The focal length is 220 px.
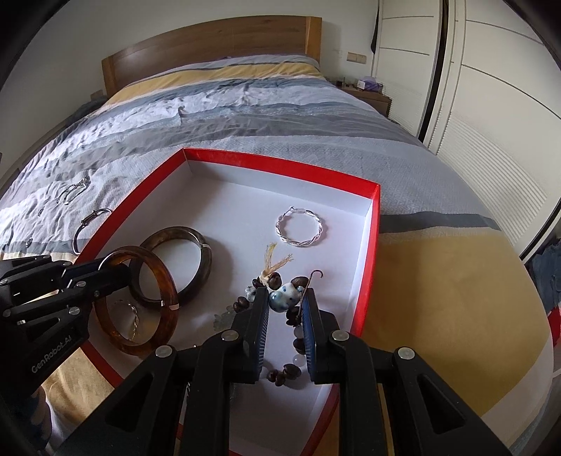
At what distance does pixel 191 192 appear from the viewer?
207mm

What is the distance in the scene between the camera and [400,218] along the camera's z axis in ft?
0.609

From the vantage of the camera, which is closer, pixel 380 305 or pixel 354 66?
pixel 380 305

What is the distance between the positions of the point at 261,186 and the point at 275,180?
17 millimetres

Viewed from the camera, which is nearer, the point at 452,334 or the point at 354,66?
the point at 452,334

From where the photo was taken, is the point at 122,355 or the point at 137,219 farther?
the point at 137,219

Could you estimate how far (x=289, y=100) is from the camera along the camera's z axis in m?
0.510

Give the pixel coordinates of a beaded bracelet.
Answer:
(284, 296)

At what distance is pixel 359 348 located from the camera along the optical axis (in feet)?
0.218

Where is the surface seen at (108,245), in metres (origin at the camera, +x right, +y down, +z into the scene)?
(-0.155, 0.006, 0.142)

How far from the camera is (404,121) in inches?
44.77

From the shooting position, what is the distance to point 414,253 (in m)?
0.157

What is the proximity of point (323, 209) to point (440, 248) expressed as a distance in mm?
116

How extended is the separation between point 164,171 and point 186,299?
13.5 cm

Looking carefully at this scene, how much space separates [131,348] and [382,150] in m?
0.366

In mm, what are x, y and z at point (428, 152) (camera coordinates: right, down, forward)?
(266, -161, 313)

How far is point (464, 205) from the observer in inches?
8.32

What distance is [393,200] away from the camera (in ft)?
0.663
